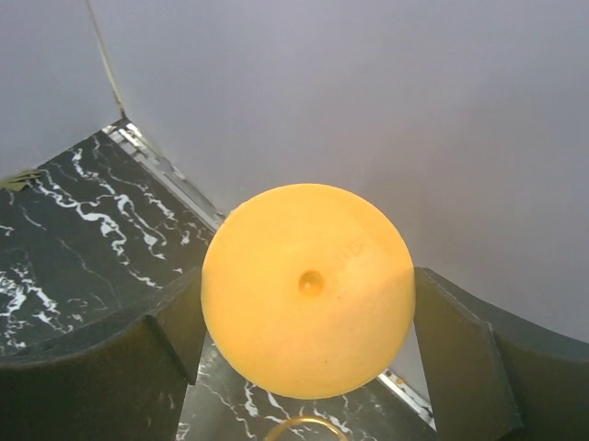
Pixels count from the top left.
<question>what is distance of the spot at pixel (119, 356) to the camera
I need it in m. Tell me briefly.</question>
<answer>Estimated at 0.079 metres.</answer>
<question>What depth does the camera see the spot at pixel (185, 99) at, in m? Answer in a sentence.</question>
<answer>I'd say 0.478 metres.</answer>
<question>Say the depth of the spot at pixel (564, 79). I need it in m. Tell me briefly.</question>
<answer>Estimated at 0.189 metres.</answer>
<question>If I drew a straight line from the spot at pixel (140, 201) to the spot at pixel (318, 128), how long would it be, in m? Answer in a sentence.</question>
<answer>It comes to 0.369 metres.</answer>
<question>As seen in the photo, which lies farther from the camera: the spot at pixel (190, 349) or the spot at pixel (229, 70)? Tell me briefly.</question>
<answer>Farther: the spot at pixel (229, 70)</answer>
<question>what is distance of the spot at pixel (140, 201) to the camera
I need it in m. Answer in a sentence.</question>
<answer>Its depth is about 0.607 metres.</answer>
